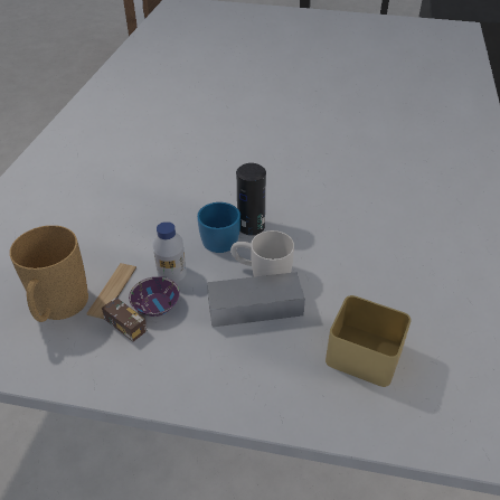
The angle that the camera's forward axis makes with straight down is 47 degrees.
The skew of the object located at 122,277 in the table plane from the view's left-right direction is 73 degrees.
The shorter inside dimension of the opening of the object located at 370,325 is 3 inches.
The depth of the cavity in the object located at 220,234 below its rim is 2 inches.
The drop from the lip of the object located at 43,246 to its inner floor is 5 inches.
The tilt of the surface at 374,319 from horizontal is 90 degrees.
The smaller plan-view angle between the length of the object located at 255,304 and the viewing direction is 81 degrees.
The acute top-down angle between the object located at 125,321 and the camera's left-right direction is 41 degrees.
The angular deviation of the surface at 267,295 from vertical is 90 degrees.
